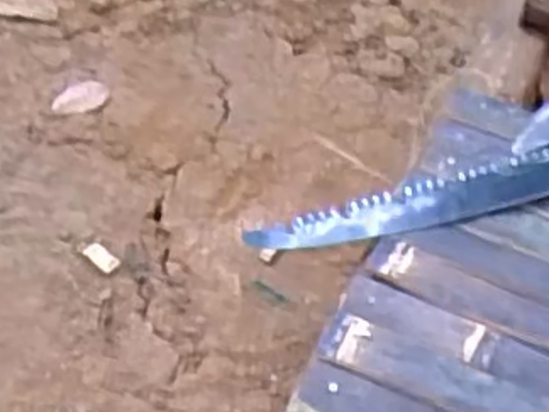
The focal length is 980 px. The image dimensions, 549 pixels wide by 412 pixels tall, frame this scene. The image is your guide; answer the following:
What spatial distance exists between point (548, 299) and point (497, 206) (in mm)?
78

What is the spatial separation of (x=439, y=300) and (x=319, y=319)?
0.136m

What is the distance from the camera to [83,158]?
2.788ft

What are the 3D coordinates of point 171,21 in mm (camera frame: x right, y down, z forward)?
(-100, -181, 955)

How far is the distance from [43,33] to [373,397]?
52.4cm

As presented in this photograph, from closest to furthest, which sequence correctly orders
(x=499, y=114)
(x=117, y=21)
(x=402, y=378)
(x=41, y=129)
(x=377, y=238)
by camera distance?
(x=402, y=378) → (x=377, y=238) → (x=499, y=114) → (x=41, y=129) → (x=117, y=21)

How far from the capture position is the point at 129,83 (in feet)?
2.973

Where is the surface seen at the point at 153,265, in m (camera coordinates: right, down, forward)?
(-0.095, 0.046, 0.786)

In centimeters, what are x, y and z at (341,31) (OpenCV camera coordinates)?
(6.6, -17.3, 96.1)

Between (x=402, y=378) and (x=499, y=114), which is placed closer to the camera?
(x=402, y=378)

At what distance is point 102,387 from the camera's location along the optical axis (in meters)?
0.707

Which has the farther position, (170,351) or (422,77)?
(422,77)

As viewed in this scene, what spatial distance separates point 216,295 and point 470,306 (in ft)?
0.684

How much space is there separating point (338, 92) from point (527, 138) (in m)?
0.237

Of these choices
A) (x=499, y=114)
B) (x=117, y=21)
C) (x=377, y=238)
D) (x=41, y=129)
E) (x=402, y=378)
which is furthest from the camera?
(x=117, y=21)

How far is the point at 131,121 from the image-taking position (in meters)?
0.883

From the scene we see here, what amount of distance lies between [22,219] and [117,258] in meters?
0.084

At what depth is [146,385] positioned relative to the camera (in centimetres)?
71.4

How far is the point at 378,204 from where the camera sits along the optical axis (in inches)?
27.12

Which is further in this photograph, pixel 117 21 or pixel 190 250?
pixel 117 21

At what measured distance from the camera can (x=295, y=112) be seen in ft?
2.965

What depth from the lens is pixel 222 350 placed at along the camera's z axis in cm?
73.8

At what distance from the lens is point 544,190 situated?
27.12 inches
